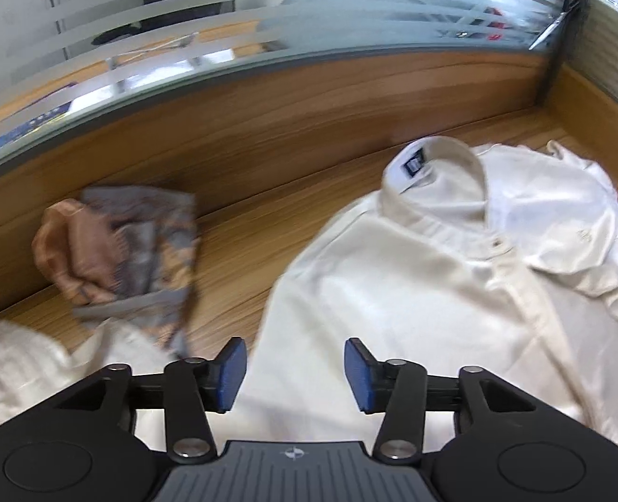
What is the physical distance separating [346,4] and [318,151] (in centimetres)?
15.8

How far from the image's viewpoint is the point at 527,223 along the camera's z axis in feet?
1.112

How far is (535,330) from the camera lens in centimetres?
26.8

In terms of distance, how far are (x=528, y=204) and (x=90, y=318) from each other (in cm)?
45.8

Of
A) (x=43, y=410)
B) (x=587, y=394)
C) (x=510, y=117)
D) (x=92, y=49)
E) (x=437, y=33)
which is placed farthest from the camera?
(x=510, y=117)

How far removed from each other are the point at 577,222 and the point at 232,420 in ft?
1.419

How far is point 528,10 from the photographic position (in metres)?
0.368

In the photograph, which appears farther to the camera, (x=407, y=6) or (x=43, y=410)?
(x=407, y=6)

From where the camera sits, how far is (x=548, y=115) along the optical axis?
1.858 ft

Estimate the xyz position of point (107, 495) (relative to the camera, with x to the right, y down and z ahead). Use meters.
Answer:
(-0.033, 0.040, 0.040)

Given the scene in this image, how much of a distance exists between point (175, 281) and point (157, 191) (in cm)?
7.9

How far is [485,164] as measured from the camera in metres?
0.391

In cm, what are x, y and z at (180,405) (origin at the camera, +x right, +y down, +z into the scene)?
(-3.1, 3.7, 7.5)

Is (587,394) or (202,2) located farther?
(587,394)

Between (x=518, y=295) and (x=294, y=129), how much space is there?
26.6cm

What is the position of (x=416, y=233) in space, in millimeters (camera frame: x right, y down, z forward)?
(99, -16, 313)

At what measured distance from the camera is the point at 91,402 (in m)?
0.076

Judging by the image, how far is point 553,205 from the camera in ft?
1.148

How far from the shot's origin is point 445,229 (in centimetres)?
32.1

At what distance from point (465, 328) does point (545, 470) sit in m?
0.239

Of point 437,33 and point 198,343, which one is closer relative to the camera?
point 198,343

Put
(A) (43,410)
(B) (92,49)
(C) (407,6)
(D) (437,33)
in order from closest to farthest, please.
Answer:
(A) (43,410) → (B) (92,49) → (C) (407,6) → (D) (437,33)

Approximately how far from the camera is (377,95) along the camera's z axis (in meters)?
0.349
